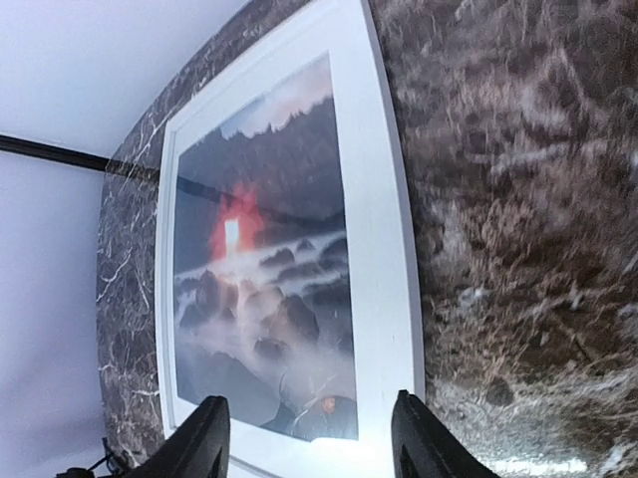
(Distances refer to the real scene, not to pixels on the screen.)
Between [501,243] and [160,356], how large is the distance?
1.272 ft

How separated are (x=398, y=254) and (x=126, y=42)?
0.55 metres

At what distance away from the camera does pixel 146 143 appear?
0.55 meters

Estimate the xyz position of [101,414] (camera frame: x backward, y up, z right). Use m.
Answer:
(-0.655, -0.430, -0.513)

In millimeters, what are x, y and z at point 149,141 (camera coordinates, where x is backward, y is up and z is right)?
(-540, 172, -283)

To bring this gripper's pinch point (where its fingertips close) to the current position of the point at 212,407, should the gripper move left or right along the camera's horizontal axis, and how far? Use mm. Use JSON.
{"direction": "left", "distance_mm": 28}

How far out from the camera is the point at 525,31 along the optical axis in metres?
0.15

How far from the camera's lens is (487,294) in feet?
0.53

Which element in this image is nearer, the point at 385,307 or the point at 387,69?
the point at 385,307

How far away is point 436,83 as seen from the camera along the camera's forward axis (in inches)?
7.66

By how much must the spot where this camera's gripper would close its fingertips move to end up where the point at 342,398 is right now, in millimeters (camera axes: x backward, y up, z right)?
(-117, -54, 21)

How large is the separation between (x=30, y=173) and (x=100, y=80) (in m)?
0.37

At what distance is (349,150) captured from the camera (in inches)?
9.04

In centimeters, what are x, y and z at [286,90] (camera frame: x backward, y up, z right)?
(-29.1, 13.6, -2.1)

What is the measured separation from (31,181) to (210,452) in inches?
35.91

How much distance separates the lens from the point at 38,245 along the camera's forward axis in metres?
0.65

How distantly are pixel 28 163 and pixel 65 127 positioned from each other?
0.530 feet

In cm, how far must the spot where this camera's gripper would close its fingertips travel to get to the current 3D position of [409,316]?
10.4

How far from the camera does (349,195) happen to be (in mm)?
225

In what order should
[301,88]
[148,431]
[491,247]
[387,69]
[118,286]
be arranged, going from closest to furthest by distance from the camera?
[491,247], [387,69], [301,88], [148,431], [118,286]

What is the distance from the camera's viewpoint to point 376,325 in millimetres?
196

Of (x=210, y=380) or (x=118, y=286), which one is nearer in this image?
(x=210, y=380)

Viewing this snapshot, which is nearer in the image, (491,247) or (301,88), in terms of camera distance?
(491,247)

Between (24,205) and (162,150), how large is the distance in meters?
0.50

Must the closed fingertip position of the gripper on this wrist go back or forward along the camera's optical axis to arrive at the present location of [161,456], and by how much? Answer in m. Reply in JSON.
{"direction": "back", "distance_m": 0.034}

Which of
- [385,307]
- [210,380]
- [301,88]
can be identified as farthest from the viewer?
[210,380]

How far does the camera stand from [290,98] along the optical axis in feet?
0.94
